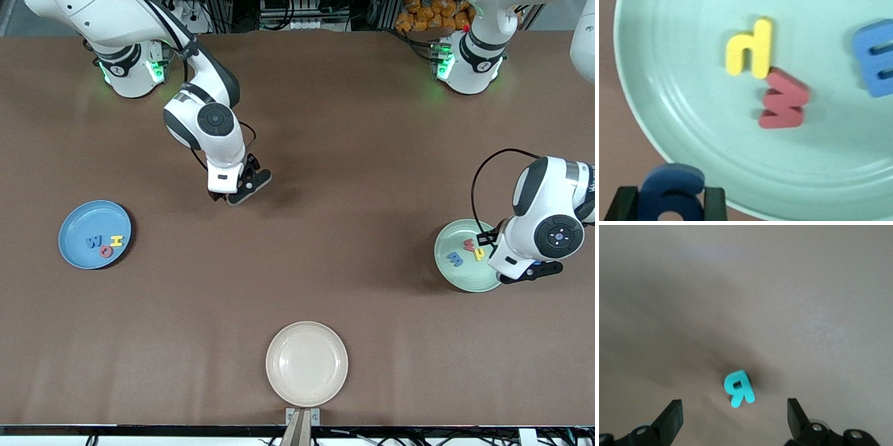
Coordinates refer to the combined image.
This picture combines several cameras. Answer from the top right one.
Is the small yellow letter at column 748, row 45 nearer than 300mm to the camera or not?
yes

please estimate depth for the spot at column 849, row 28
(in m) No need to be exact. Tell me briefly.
The camera sees the spot at column 849, row 28 at a depth of 0.22m.

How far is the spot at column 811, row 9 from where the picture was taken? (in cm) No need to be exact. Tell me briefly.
The spot at column 811, row 9 has a depth from the camera of 22cm.

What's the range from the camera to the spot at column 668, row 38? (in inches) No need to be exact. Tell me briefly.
Relative to the camera, the spot at column 668, row 38 sits at a depth of 9in.

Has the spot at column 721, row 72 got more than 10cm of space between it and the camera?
yes

